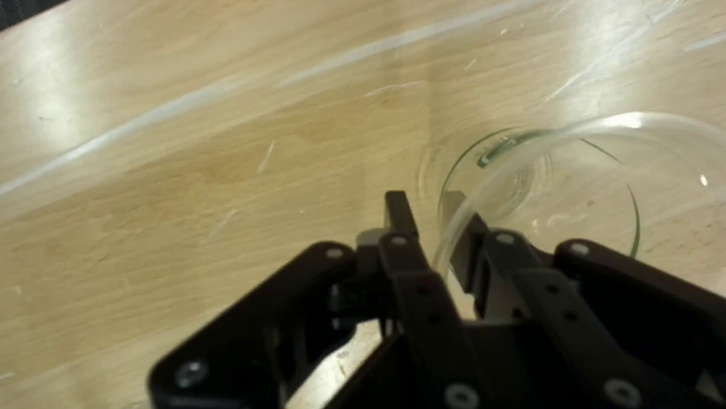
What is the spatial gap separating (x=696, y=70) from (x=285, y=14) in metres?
0.189

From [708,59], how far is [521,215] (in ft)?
0.354

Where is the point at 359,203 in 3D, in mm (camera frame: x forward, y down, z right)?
(216, -1, -2)

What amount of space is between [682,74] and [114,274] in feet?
0.967

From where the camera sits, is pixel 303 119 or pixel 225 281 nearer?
pixel 303 119

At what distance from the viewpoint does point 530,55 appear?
7.68 inches

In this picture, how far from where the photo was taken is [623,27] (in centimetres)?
19.2

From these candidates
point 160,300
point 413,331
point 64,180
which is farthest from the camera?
point 160,300

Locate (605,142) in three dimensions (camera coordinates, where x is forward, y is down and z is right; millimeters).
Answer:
(209, -30, 117)

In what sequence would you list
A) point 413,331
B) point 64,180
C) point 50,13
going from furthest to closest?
point 64,180, point 50,13, point 413,331

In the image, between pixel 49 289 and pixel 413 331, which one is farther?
pixel 49 289

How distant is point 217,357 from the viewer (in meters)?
0.081

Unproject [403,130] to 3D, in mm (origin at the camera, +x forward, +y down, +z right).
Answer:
(205, -35, 19)

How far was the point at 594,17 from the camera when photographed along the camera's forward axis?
0.190 meters

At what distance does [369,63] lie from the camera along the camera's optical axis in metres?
0.194

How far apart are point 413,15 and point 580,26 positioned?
0.244 ft

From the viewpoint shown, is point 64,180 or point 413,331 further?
point 64,180

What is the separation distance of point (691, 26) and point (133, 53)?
248mm

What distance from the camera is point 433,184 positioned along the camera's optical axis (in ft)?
0.703

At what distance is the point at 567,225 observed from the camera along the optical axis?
8.80 inches

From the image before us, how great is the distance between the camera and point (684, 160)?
214mm

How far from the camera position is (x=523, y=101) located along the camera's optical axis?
202mm
